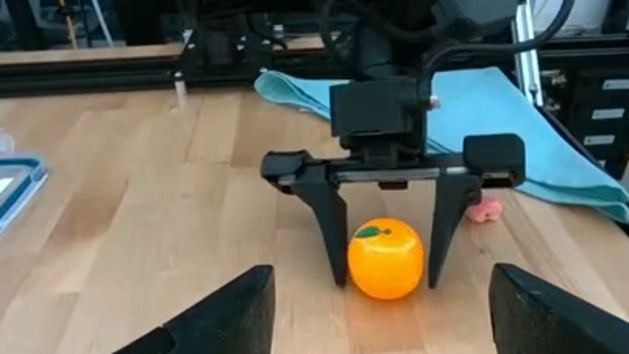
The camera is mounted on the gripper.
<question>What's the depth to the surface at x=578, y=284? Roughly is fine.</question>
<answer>14 inches</answer>
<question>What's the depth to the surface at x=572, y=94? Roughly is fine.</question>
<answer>27 inches</answer>
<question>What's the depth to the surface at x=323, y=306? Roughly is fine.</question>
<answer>14 inches</answer>
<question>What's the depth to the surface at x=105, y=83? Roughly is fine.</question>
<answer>26 inches</answer>
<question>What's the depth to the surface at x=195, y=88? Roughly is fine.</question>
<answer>26 inches</answer>
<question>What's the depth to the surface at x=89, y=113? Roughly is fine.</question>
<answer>24 inches</answer>
